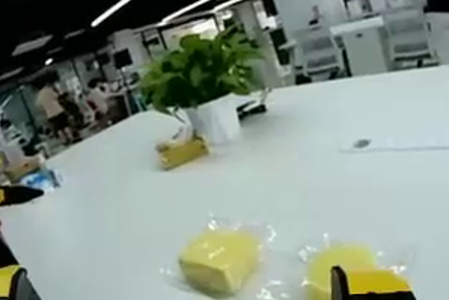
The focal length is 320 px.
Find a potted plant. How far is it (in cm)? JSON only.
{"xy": [195, 80], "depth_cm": 80.4}
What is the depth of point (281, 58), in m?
5.081
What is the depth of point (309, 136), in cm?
72.8
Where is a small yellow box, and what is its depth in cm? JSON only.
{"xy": [217, 261], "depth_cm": 36.5}
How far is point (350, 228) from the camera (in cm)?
37.1
